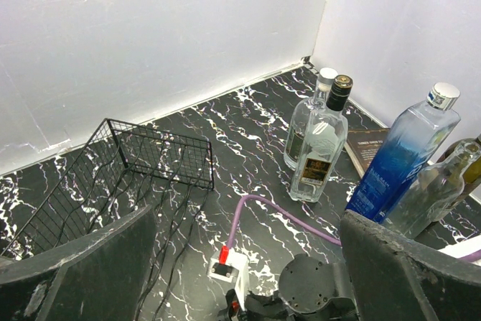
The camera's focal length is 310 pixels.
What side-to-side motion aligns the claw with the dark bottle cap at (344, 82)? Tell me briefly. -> Around 138 mm right.
